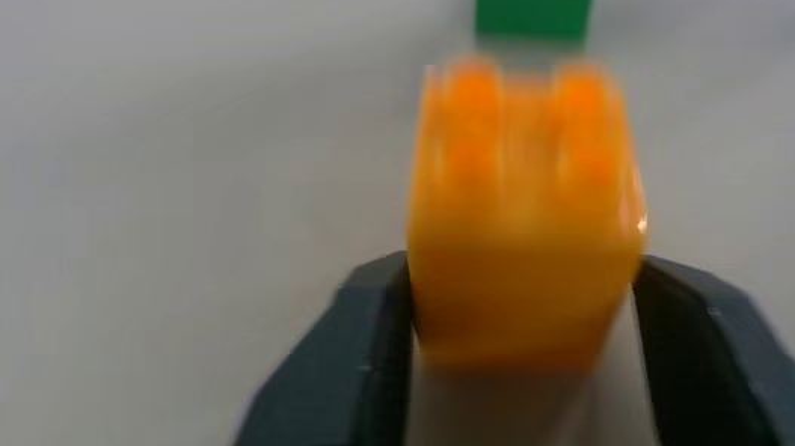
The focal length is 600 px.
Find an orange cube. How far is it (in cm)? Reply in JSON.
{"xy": [528, 210], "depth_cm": 8.1}
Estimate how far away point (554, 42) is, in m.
0.17
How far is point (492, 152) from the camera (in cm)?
8.5
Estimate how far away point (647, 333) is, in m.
0.10
